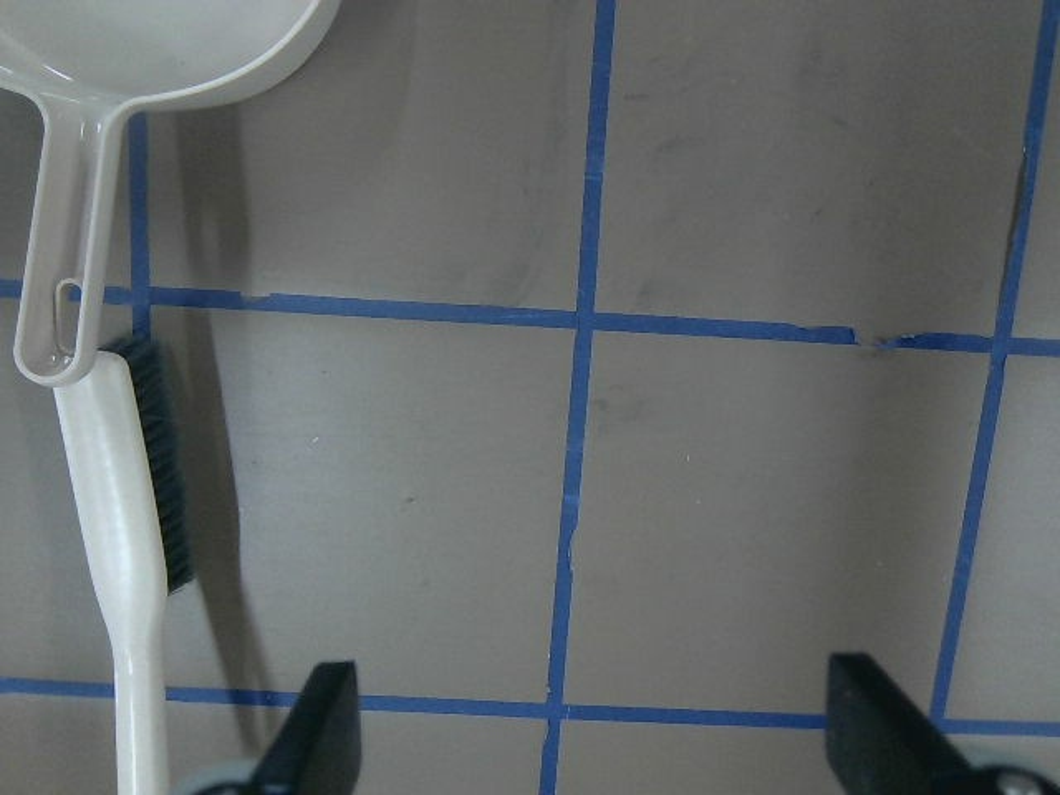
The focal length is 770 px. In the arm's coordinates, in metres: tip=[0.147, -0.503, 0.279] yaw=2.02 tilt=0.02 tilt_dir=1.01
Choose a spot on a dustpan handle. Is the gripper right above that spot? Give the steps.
Dustpan handle: at (57, 332)
Spot straight below the gripper: (550, 443)
Offset right in the image ≈ -0.227 m
Offset up in the image ≈ 0.071 m
Image right, in the arm's axes = (cos(yaw), sin(yaw)) = (cos(2.02), sin(2.02)) = (-0.434, 0.901)
Image up, in the arm's axes = (-sin(yaw), cos(yaw)) = (-0.901, -0.434)
Move = offset right × image right + offset up × image up = -0.227 × (-0.434, 0.901) + 0.071 × (-0.901, -0.434) = (0.035, -0.235) m
Target = tip + move = (0.147, -0.503) + (0.035, -0.235) = (0.182, -0.738) m
Length of the move = √(0.035² + (-0.235)²) = 0.238 m
Lined up (within 0.02 m)? 0.238 ≥ 0.02, so no
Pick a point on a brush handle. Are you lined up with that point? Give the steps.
Brush handle: at (96, 406)
Spot straight below the gripper: (550, 443)
Offset right in the image ≈ -0.224 m
Offset up in the image ≈ 0.033 m
Image right, in the arm's axes = (cos(yaw), sin(yaw)) = (cos(2.02), sin(2.02)) = (-0.434, 0.901)
Image up, in the arm's axes = (-sin(yaw), cos(yaw)) = (-0.901, -0.434)
Move = offset right × image right + offset up × image up = -0.224 × (-0.434, 0.901) + 0.033 × (-0.901, -0.434) = (0.067, -0.216) m
Target = tip + move = (0.147, -0.503) + (0.067, -0.216) = (0.214, -0.719) m
Length of the move = √(0.067² + (-0.216)²) = 0.226 m
Lined up (within 0.02 m)? 0.226 ≥ 0.02, so no
